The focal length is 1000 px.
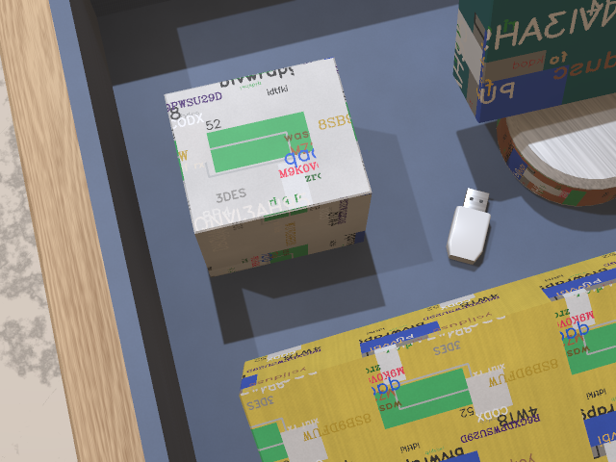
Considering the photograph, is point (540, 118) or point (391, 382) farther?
point (540, 118)

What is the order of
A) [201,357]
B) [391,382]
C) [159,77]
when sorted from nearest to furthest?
1. [391,382]
2. [201,357]
3. [159,77]

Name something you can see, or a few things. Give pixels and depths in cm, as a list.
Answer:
- box [270, 166]: 46.3 cm

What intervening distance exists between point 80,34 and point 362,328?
185mm

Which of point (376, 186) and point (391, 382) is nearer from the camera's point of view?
point (391, 382)

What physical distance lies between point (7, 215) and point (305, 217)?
0.84m

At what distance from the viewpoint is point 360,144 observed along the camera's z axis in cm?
55.1

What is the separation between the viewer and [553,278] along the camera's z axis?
424mm

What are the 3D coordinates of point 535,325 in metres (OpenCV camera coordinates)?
(0.091, 0.038, 0.401)

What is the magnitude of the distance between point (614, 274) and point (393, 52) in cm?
21.5

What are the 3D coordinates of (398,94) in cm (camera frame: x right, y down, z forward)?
(5.1, -7.6, 56.0)

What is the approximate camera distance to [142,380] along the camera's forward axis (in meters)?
0.40

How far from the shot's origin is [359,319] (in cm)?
52.2

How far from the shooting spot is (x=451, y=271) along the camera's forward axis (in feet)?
1.74

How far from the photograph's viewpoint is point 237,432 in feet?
1.65

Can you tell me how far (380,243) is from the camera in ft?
1.75

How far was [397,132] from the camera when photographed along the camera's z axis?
0.55m

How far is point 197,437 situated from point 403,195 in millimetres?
167
